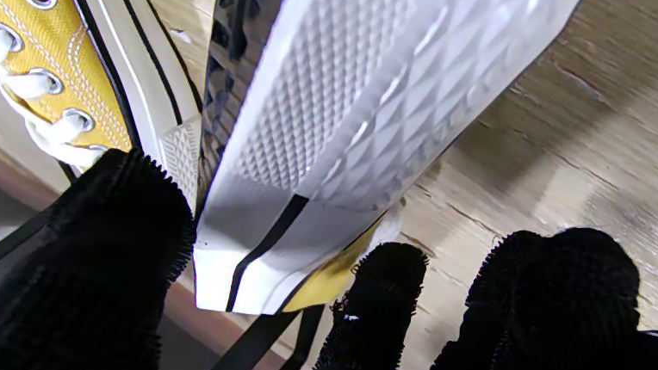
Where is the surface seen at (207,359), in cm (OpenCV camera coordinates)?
(-11.9, 17.3, 47.0)

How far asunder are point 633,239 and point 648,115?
0.041m

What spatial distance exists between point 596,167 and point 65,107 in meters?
0.190

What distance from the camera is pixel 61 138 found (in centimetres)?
21.1

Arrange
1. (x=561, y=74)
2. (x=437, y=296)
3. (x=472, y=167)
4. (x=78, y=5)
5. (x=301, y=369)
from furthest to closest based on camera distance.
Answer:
(x=301, y=369), (x=437, y=296), (x=78, y=5), (x=472, y=167), (x=561, y=74)

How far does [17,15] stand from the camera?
0.172 meters

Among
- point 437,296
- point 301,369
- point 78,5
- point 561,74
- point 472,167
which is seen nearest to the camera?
point 561,74

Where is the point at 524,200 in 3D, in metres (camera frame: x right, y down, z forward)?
(0.062, 0.005, 0.142)

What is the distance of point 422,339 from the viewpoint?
0.248 meters

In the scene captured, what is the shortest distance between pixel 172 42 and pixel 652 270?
0.198m

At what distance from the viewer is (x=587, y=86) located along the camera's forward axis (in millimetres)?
108

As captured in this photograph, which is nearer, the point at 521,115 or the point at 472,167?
the point at 521,115

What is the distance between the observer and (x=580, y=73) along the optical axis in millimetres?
107

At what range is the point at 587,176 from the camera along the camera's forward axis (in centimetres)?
12.3

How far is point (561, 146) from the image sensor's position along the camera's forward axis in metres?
0.123

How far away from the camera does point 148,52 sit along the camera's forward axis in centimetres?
20.1

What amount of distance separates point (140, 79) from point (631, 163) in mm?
177

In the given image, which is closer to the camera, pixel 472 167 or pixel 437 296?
pixel 472 167

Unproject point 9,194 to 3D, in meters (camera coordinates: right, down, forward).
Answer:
(-0.340, 0.014, 0.557)

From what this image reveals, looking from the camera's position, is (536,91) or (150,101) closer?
(536,91)

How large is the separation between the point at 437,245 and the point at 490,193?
0.043m

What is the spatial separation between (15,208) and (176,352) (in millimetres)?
240

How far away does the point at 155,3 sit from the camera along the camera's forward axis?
0.200m
